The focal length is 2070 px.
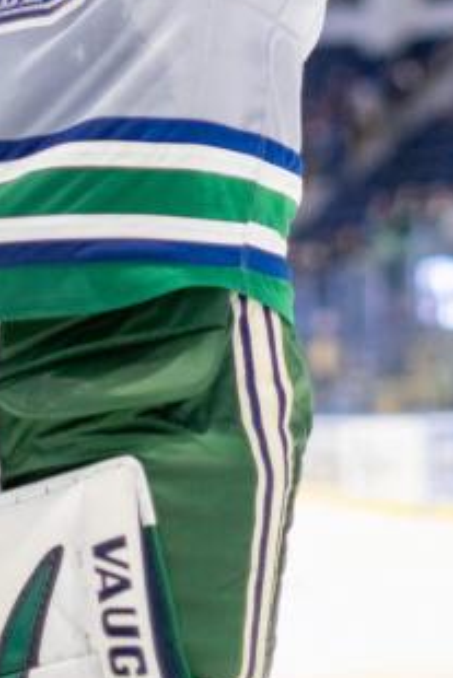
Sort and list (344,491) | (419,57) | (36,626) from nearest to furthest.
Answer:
(36,626) → (344,491) → (419,57)

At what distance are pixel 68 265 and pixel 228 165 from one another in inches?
5.4

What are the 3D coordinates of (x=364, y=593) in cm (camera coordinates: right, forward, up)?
(41, 634, -76)

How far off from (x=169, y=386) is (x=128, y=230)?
107 mm

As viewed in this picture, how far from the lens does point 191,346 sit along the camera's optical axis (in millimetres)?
1402

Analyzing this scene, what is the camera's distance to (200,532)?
54.3 inches

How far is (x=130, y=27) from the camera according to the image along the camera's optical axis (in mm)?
1396

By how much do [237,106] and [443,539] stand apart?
7.80 meters

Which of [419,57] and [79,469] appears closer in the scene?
[79,469]

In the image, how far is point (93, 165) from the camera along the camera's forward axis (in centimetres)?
139

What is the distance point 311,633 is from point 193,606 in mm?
3876

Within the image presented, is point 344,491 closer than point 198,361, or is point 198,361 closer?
point 198,361

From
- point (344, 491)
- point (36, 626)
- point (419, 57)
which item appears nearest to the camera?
point (36, 626)

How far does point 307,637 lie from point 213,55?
12.5 feet

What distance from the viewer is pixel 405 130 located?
1950 cm

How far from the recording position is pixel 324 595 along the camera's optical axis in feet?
20.6

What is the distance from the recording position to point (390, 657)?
4.72m

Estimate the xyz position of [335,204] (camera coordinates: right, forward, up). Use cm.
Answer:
(99, 1875, 121)

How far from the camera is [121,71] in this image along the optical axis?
140cm

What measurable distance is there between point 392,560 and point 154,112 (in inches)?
254

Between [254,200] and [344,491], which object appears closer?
[254,200]

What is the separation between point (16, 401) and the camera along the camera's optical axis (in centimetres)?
140

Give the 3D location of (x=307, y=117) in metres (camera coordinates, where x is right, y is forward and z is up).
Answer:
(0.76, 19.30, 2.07)
